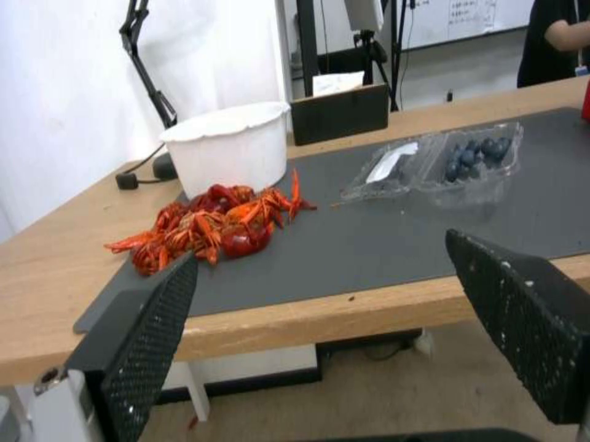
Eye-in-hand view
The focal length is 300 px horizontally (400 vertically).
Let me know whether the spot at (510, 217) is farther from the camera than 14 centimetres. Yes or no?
Yes.
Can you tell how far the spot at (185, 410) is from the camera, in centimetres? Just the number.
117.1
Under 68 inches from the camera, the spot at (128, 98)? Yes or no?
Yes.
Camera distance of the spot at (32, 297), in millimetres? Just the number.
361
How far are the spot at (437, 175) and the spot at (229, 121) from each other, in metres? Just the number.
0.409
